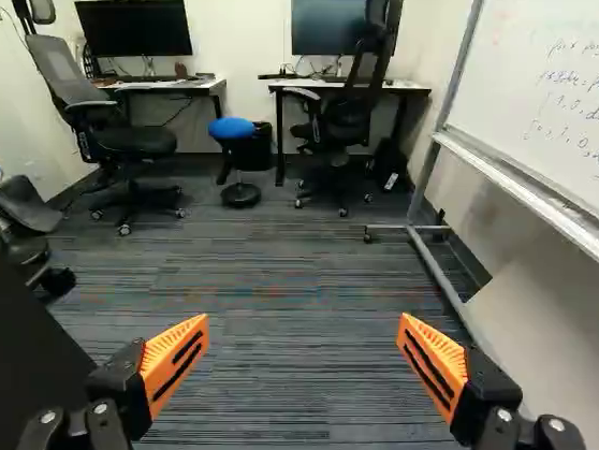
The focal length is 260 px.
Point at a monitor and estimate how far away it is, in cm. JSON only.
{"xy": [126, 26], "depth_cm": 191.0}
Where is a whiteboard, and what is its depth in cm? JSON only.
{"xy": [542, 95], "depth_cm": 74.7}
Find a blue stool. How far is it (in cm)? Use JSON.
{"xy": [233, 132], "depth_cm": 168.0}
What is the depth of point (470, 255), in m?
1.48
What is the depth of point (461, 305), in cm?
118.3
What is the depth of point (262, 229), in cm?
182.8
